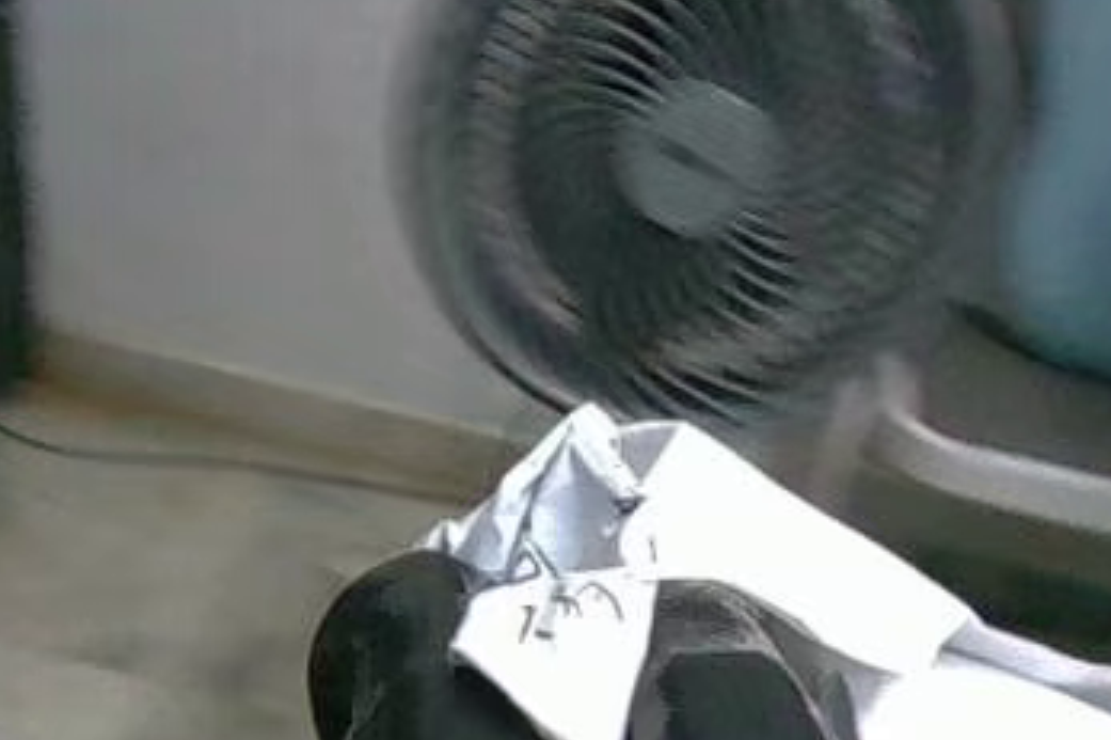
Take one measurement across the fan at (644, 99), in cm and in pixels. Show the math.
Physical size ≈ 24.1 cm
Edge pixels: (431, 9), (959, 233)
Apparent size = √((959 - 431)² + (233 - 9)²) = 574 px
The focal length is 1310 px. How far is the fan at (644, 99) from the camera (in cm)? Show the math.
Depth = focal length · physical size / apparent size = 1310 · 24.1 / 574 = 55.0 cm
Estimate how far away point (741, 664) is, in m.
0.073
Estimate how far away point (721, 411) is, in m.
0.593
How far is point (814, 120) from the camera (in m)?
0.548
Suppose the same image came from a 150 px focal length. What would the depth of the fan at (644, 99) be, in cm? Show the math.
Depth = focal length · physical size / apparent size = 150 · 24.1 / 574 = 6.3 cm
